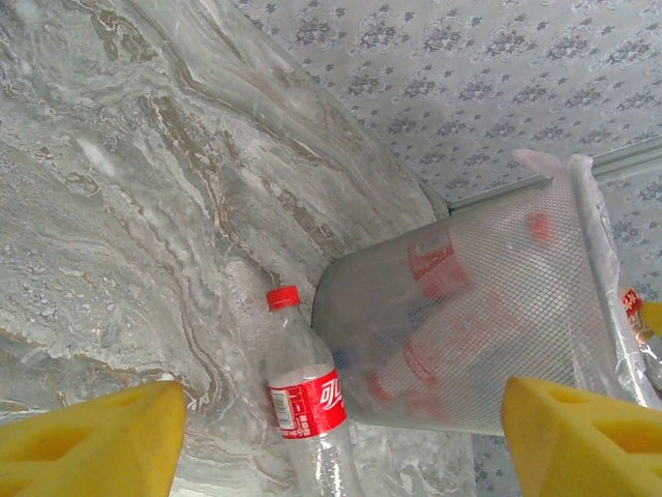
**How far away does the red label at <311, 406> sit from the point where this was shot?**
342 millimetres.

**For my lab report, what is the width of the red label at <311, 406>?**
59 millimetres.

